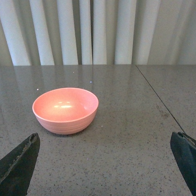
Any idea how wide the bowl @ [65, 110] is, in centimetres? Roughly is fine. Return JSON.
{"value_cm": 12}

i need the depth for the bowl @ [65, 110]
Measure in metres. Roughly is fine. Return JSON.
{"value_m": 0.39}

